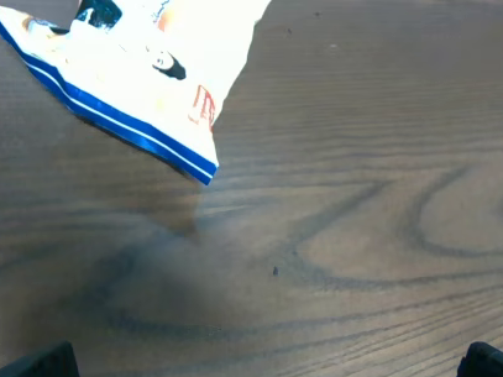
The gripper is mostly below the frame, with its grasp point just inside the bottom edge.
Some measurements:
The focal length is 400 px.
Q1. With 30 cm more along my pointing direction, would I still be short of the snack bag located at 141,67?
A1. no

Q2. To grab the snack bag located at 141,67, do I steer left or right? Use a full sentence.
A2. Aligning the TCP with the snack bag located at 141,67 requires a shift to the left.

